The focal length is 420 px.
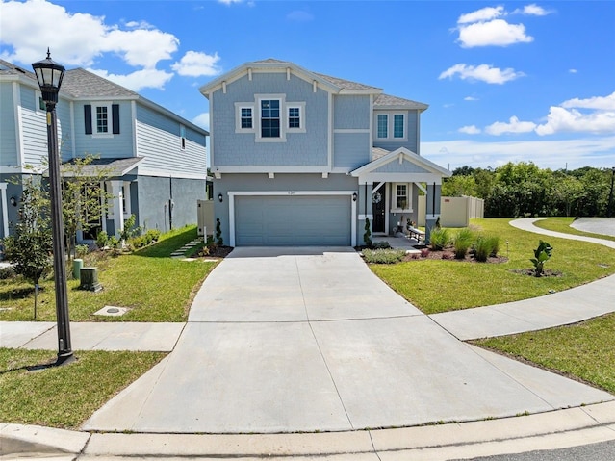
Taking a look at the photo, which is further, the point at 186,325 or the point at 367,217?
the point at 367,217

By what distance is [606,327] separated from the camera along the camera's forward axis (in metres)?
7.81

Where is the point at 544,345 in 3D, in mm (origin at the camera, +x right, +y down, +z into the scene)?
(3879, 1875, 6956)

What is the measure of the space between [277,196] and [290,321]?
9627mm

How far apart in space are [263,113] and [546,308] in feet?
39.0

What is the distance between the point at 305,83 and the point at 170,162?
9276 millimetres

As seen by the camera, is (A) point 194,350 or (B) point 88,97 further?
(B) point 88,97

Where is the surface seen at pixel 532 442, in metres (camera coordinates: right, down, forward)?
(2.39, 2.24, 4.50)

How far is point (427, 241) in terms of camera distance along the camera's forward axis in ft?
57.2

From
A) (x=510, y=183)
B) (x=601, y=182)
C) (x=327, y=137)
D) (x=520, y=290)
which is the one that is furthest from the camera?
(x=510, y=183)

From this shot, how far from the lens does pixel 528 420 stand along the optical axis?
4880 millimetres

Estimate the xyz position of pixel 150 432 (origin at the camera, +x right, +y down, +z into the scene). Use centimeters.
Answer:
(-169, 218, 459)

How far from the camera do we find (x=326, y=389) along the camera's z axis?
5.56 m

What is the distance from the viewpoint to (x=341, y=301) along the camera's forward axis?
973 centimetres

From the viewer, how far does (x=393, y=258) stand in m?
14.2

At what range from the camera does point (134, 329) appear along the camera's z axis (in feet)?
25.4

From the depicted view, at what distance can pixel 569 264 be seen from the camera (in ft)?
44.7

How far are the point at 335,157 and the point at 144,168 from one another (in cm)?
841

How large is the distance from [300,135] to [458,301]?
9681mm

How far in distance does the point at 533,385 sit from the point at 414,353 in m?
1.71

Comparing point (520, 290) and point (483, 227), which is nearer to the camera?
point (520, 290)

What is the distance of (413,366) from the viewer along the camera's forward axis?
6.28 m

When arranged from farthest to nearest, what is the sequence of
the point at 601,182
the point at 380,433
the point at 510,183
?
the point at 510,183
the point at 601,182
the point at 380,433
